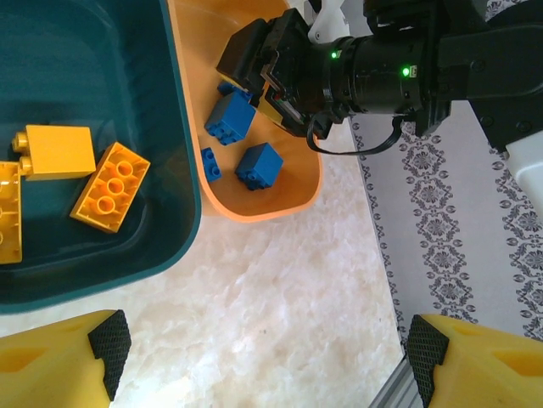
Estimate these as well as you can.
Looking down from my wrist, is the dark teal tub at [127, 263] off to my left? Yes
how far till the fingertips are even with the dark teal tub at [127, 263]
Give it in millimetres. Looks like 128 millimetres.
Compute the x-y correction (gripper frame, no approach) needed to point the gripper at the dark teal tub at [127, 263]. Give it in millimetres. It's 102 millimetres to the left and 71 millimetres down in the gripper's frame.
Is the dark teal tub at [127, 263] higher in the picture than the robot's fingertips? Yes.
